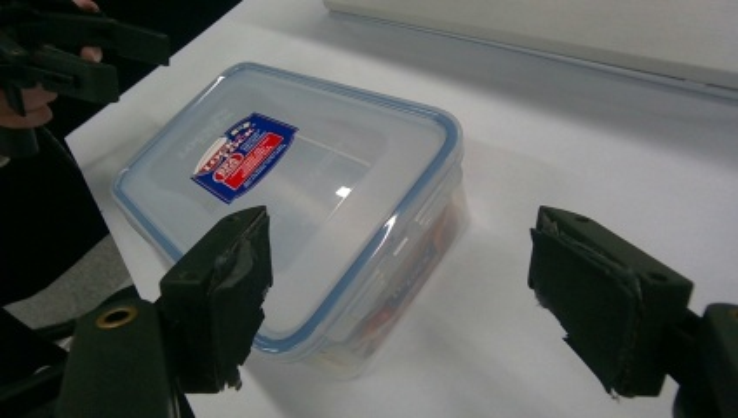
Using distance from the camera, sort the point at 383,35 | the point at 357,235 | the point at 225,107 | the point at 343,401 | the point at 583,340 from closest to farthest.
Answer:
the point at 583,340
the point at 357,235
the point at 343,401
the point at 225,107
the point at 383,35

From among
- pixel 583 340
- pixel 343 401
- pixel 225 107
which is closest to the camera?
pixel 583 340

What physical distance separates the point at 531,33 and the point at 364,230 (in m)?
0.21

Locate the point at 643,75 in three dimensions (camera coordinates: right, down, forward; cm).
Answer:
(16.3, -7.9, 22.2)

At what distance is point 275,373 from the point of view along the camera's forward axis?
203 mm

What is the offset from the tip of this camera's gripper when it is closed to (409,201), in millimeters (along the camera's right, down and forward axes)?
(8, -10, 39)

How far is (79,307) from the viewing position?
149.9 centimetres

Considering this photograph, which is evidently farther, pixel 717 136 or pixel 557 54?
pixel 557 54

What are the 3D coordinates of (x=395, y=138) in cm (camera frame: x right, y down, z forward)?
(1.2, -3.2, 17.1)

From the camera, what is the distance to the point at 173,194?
20.7cm

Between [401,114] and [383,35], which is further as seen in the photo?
[383,35]

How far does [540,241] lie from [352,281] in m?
0.07

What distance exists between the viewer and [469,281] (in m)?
0.20

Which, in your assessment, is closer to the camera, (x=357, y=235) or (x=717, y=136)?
(x=357, y=235)

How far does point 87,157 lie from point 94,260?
1527mm

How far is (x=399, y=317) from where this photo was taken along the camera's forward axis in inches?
7.77

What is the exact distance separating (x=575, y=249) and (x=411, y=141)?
97 mm

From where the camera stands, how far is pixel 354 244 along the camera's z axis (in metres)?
0.15

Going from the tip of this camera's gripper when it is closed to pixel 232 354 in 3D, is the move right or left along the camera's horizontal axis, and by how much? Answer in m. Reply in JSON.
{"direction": "left", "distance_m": 0.035}

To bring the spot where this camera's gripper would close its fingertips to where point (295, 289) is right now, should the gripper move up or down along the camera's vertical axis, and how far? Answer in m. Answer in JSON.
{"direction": "down", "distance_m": 0.025}

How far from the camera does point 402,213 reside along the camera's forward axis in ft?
0.49

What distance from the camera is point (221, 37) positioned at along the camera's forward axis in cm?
46.2

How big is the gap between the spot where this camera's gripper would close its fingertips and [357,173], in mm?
62

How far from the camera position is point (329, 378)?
0.632ft

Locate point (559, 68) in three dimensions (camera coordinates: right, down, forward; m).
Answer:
(0.128, -0.093, 0.251)

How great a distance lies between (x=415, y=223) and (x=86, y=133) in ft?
1.54

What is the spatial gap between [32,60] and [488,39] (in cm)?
29.8
